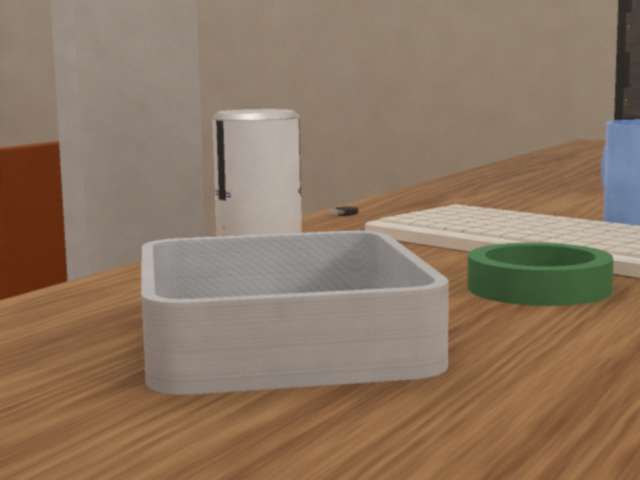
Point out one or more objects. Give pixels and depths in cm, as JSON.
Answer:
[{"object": "mug", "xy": [622, 172], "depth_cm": 89.8}]

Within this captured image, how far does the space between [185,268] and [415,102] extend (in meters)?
3.90

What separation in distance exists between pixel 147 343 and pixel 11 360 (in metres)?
0.10

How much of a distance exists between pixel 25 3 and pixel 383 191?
1.66 m

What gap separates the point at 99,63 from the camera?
2123mm

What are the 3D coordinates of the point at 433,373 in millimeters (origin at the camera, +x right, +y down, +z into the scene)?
(59, 69, 540)

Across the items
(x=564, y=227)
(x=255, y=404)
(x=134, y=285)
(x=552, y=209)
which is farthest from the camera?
(x=552, y=209)

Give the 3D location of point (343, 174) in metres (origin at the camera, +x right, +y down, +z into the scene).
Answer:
(0.101, -0.281, 4.467)

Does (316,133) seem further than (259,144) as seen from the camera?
Yes

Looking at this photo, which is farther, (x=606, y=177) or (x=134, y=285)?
(x=606, y=177)

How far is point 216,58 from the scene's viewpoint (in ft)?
13.88

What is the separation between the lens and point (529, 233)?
0.85 meters

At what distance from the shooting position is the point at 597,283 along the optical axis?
69.0 centimetres

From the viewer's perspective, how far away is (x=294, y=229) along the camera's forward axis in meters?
0.79

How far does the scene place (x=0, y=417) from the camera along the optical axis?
0.49 m

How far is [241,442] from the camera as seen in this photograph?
0.45 meters

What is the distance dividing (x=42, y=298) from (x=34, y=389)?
206 mm

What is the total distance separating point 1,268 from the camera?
2637 millimetres
